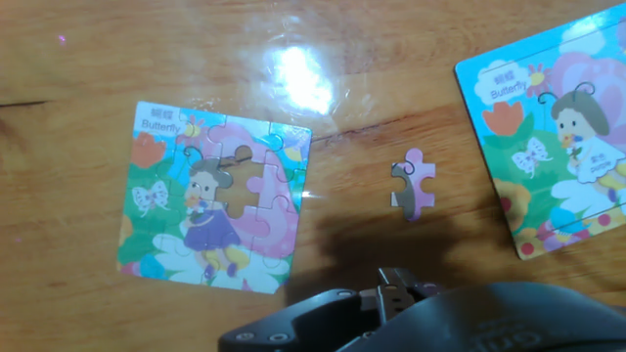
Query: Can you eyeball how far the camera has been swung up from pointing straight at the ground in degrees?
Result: ~3 deg.
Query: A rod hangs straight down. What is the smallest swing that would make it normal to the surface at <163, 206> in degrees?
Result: ~1 deg.
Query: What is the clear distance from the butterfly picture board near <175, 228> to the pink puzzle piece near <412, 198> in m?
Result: ~0.06m.
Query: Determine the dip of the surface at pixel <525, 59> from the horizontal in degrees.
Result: ~0 deg.
